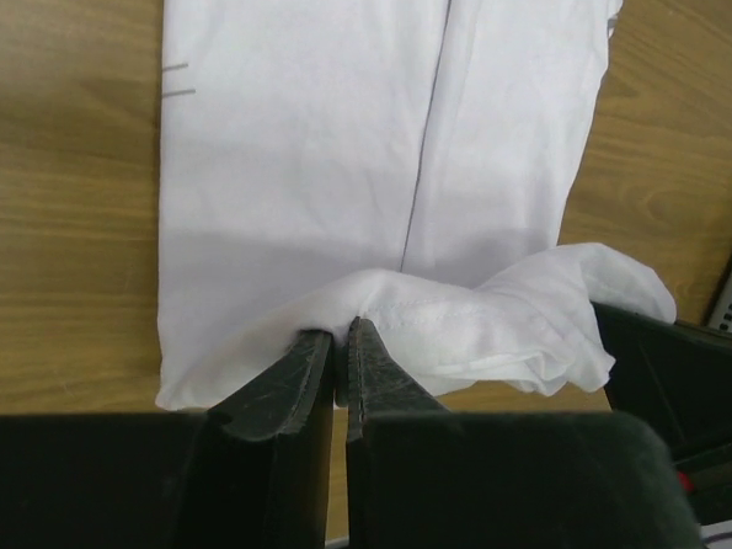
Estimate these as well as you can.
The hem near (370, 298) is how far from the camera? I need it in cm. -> 14.5 cm.
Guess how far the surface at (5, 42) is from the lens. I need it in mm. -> 155 mm.
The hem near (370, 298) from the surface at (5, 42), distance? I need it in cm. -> 14.5 cm.
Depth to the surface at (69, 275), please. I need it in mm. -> 186 mm.
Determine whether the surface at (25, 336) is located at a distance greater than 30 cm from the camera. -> No.
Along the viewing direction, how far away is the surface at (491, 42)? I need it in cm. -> 24.5 cm.
